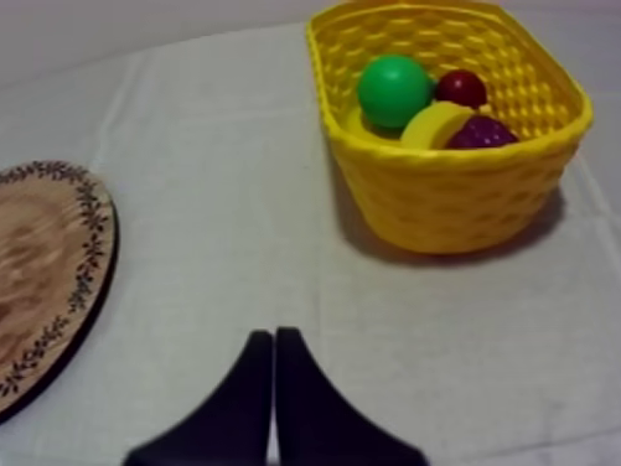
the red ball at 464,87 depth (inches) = 15
